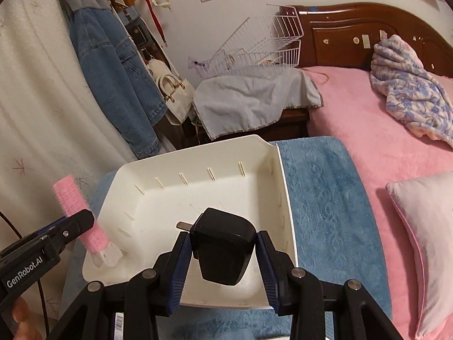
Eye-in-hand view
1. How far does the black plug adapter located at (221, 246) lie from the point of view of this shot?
approx. 10.9 cm
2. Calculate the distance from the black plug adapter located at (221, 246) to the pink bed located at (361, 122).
approx. 68.3 cm
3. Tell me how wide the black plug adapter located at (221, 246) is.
approx. 3.9 cm
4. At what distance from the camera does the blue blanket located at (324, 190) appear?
approx. 29.4 cm
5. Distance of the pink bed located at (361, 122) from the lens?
approx. 51.8 cm
